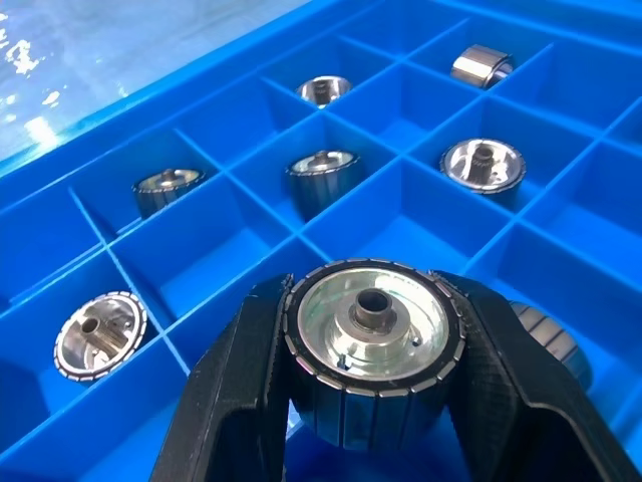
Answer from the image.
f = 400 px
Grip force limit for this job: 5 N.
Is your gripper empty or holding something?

Holding something

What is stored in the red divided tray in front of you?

The tray is blue, not red; it holds cylindrical metal parts.

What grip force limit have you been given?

5 N

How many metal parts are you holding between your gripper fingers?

You can see one metal part held between the fingers.

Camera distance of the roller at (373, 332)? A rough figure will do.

The estimated depth of the roller at (373, 332) from the camera is 73 mm.

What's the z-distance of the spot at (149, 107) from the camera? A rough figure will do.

Along the camera's viewing axis, the spot at (149, 107) is 178 mm out.

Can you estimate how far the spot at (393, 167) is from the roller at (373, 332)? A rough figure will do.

The straight-line distance between the roller at (373, 332) and the spot at (393, 167) is 105 mm.

